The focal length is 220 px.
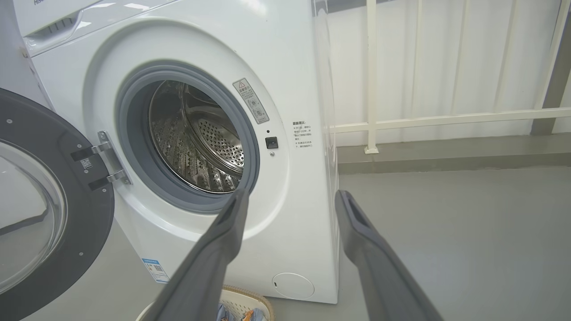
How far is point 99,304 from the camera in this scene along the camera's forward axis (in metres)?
0.654

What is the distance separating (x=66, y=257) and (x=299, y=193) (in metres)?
0.498

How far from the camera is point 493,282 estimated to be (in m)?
0.525

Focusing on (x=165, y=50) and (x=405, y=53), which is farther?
(x=405, y=53)

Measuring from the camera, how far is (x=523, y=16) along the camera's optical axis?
729mm

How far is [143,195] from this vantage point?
0.534 metres

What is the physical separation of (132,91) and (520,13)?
125.9 centimetres

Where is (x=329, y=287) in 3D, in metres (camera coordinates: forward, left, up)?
(0.503, -0.107, -0.291)

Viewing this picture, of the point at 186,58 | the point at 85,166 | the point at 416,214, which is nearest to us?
the point at 186,58

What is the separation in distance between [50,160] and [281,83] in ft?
1.505

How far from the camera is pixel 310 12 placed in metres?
0.286

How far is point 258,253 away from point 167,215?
0.245 metres

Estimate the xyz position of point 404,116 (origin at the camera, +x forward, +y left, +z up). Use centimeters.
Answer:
(105.3, -58.4, 21.4)

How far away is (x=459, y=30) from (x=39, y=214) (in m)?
1.393

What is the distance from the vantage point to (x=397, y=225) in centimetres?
76.8

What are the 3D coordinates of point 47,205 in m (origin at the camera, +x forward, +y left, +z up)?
(0.406, 0.452, -0.085)

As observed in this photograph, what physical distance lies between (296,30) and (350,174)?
2.881 ft

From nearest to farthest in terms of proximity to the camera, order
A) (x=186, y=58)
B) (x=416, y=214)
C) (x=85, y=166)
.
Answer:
1. (x=186, y=58)
2. (x=85, y=166)
3. (x=416, y=214)

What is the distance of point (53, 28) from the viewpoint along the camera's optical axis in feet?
1.291

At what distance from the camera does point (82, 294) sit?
70.3 cm

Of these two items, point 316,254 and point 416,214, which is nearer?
point 316,254

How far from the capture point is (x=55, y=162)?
409 mm

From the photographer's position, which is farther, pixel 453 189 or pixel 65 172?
pixel 453 189
